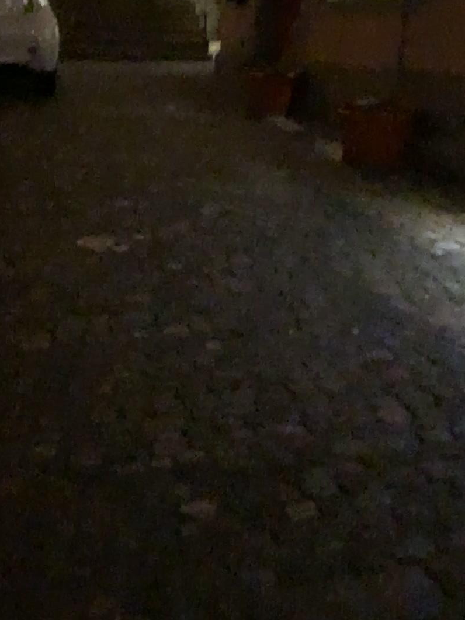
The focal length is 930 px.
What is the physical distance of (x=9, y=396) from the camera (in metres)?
2.91

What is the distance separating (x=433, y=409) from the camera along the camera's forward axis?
2.93 metres

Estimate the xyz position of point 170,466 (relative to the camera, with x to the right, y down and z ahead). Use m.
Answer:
(-0.17, 0.43, 2.57)

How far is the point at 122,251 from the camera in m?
4.21

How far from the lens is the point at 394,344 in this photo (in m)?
3.40

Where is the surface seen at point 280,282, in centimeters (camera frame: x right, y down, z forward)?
(20, -12, 394)

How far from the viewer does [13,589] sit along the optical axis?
6.76ft

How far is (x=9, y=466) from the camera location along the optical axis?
2.53 m

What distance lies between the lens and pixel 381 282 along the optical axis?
400 centimetres

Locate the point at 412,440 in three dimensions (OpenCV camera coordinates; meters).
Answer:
(0.51, 0.37, 2.75)

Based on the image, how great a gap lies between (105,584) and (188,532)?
0.28m

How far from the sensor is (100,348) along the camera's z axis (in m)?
3.26

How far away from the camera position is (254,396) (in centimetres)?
298
